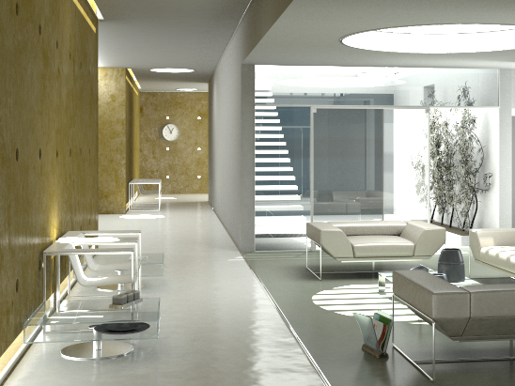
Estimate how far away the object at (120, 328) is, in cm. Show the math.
Endpoints: (92, 329), (150, 326)
Actual size ~ 41.4 cm
Apparent size = sqrt((150 - 92)**2 + (329 - 326)**2) = 58 px
Focal length ~ 830 px
Depth = focal length * actual size / apparent size = 830 * 41.4 / 58 = 592.4 cm
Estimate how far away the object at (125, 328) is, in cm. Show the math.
Endpoints: (103, 328), (143, 327)
Actual size ~ 28.5 cm
Apparent size = sqrt((143 - 103)**2 + (328 - 327)**2) = 40 px
Depth = focal length * actual size / apparent size = 830 * 28.5 / 40 = 591.4 cm
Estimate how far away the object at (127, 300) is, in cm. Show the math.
Endpoints: (109, 306), (140, 297)
Actual size ~ 24.9 cm
Apparent size = sqrt((140 - 109)**2 + (306 - 297)**2) = 32 px
Depth = focal length * actual size / apparent size = 830 * 24.9 / 32 = 645.8 cm
